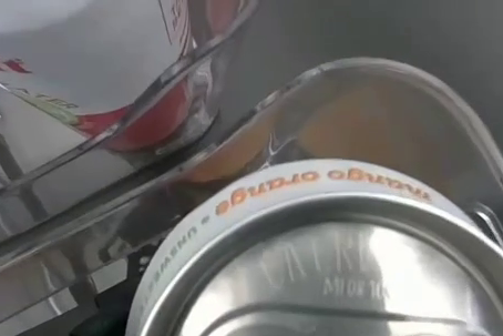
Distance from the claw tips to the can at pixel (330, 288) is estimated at 54mm.
